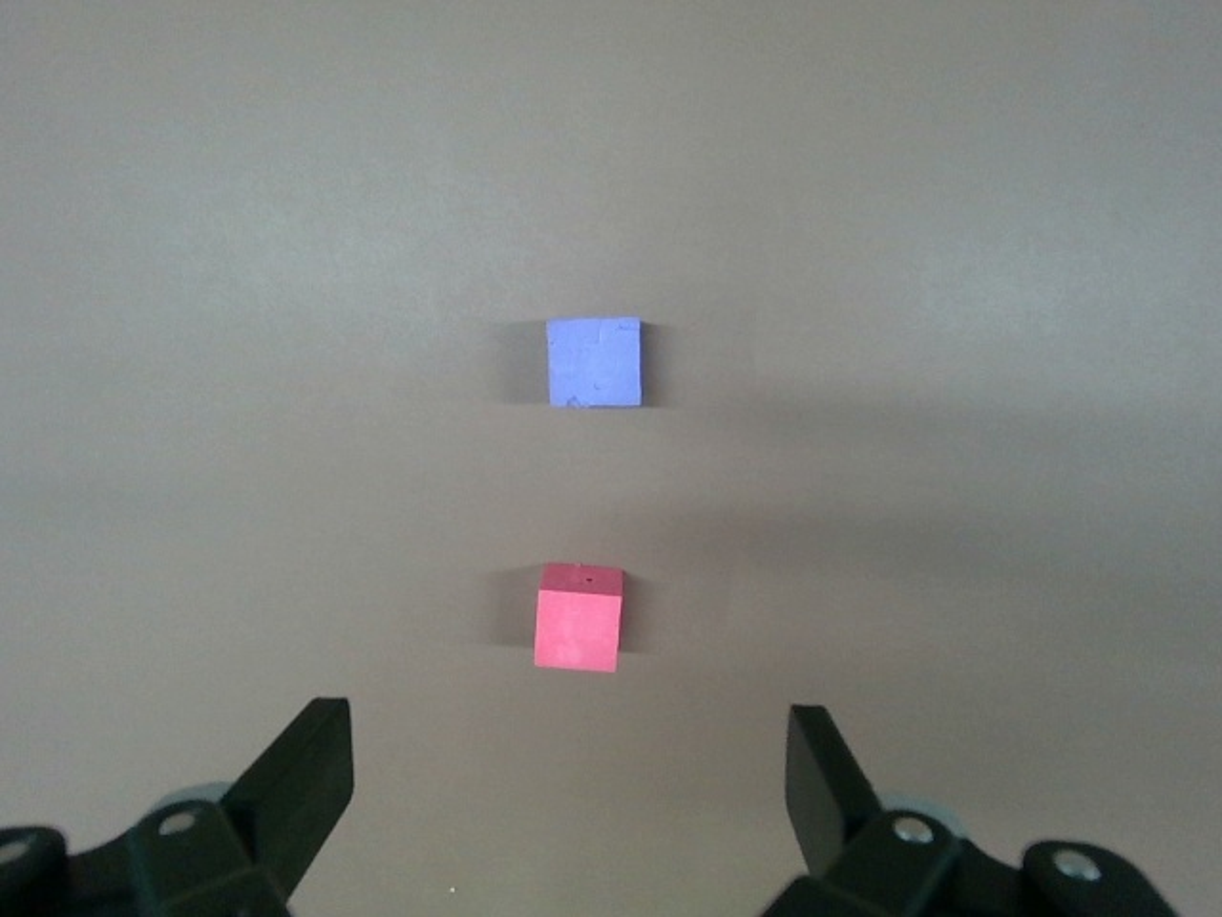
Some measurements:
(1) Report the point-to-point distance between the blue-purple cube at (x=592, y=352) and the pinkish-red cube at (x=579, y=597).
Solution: around 173 mm
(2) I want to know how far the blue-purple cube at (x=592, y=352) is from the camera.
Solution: around 493 mm
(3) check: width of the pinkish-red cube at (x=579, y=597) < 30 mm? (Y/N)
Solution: N
